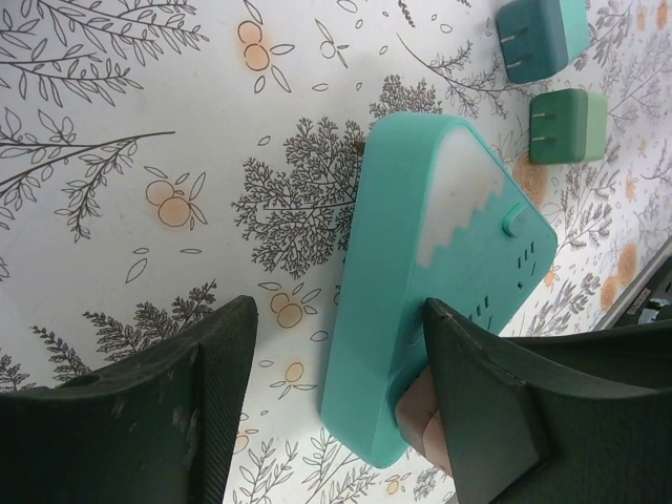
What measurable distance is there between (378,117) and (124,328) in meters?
0.129

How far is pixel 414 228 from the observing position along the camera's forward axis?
13.4cm

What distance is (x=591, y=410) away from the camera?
0.047 meters

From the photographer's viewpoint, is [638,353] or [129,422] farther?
[638,353]

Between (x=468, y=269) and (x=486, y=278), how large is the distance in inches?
0.70

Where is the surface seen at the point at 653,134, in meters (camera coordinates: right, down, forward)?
(0.285, -0.104, 0.360)

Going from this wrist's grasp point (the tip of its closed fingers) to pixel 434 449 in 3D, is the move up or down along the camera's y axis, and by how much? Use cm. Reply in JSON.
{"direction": "down", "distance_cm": 4.5}

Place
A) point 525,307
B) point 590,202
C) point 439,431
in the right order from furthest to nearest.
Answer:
point 590,202 > point 525,307 > point 439,431

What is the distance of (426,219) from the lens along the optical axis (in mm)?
135

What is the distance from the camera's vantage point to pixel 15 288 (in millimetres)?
112

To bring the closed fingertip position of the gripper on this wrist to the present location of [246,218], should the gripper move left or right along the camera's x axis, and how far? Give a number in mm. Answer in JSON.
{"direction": "left", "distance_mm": 32}

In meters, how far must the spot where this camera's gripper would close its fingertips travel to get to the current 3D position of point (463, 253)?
0.053

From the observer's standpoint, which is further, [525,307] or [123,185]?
[525,307]

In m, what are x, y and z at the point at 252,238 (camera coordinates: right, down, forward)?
(-0.029, -0.005, 0.151)

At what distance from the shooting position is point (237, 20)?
139 millimetres

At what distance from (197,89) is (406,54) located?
99mm

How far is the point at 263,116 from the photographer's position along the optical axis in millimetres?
148

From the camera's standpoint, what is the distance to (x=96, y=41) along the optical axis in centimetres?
11.6

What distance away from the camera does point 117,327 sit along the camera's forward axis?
12.8 cm

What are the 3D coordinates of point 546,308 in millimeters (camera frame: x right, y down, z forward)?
(149, 38, 284)

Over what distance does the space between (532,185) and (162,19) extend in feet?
0.731

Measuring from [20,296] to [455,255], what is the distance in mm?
138

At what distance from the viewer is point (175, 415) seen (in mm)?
79

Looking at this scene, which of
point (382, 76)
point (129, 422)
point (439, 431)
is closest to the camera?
point (129, 422)

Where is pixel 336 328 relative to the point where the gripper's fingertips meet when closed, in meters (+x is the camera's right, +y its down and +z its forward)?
(0.001, 0.011, 0.011)

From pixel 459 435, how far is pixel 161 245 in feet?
0.341

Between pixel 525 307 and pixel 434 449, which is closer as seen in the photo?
pixel 434 449
